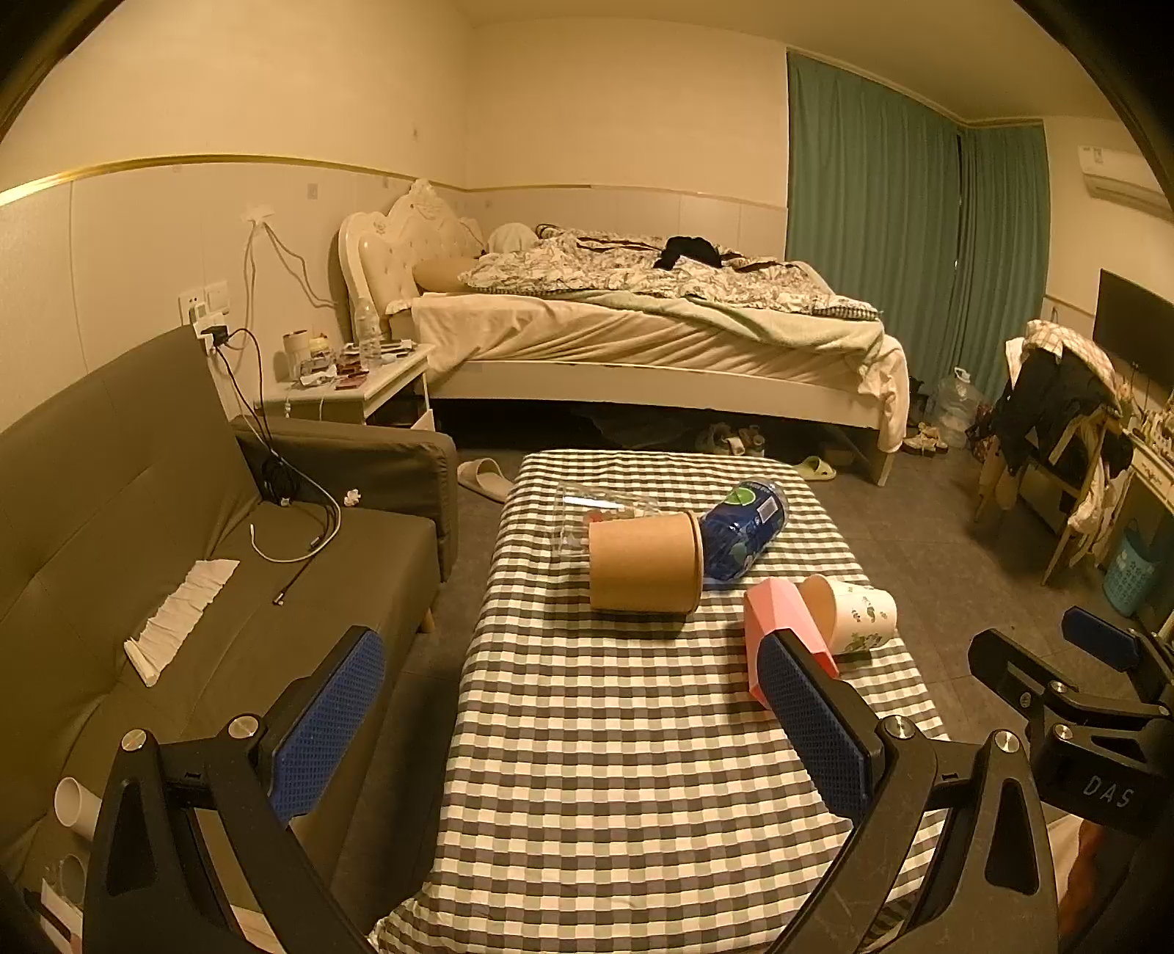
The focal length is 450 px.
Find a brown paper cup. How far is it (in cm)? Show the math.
Pixel: (646, 561)
Endpoints: (590, 565), (702, 562)
Apparent span = sqrt((702 - 590)^2 + (565 - 562)^2) = 112 px
Physical span: about 8.6 cm
Distance from the camera = focal length * physical span / apparent span = 450 * 8.6 / 112 = 34.6 cm
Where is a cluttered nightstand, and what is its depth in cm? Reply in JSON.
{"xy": [397, 382], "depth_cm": 119.1}
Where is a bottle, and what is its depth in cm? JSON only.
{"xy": [739, 528], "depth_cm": 39.2}
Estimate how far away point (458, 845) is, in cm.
20.9
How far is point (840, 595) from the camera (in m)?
0.301
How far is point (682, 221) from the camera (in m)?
2.368
